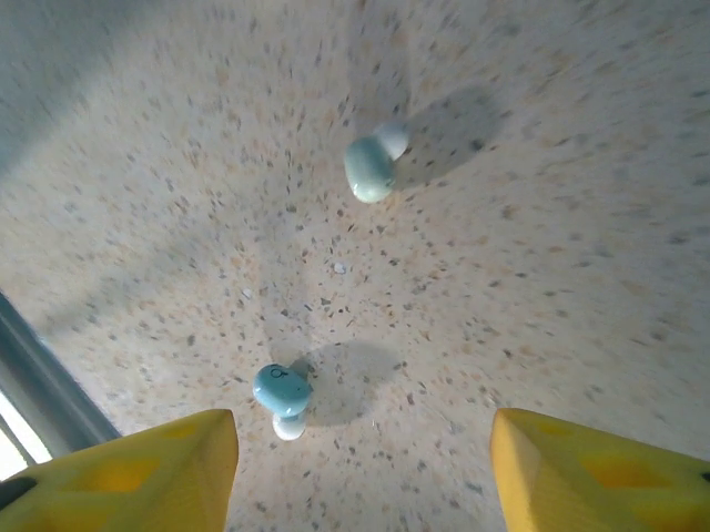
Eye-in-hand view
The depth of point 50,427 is 22.4cm.
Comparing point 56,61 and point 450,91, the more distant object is point 56,61.
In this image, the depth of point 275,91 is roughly 16.9cm.
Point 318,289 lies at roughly 16.1cm from the camera.
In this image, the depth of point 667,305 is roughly 11.9cm.
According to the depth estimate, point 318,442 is 16.1cm from the camera.
